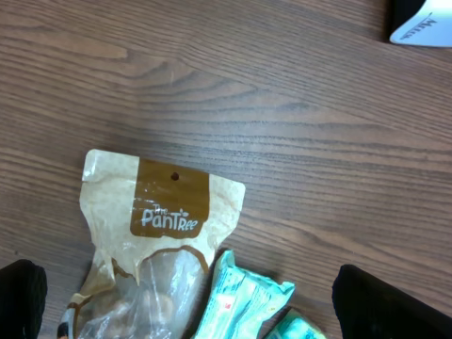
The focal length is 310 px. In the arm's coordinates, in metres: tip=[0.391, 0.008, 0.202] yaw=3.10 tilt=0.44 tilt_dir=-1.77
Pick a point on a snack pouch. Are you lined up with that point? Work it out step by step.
Snack pouch: pixel (161, 207)
Where the gripper would land: (171, 207)
Error right in the image: about -0.008 m
Error up in the image: about 0.000 m
Image right, in the arm's axes = (cos(yaw), sin(yaw)) = (cos(3.10), sin(3.10)) = (-0.999, 0.042)
Image up, in the arm's axes = (-sin(yaw), cos(yaw)) = (-0.042, -0.999)
Move = error right * image right + error up * image up = -0.008 * (-0.999, 0.042) + 0.000 * (-0.042, -0.999) = (0.008, 0.000) m
New position = tip + move = (0.391, 0.008) + (0.008, 0.000) = (0.399, 0.008) m
Distance to move = sqrt(0.008^2 + 0.000^2) = 0.008 m
Lined up (within 0.02 m)? 0.008 < 0.02, so yes
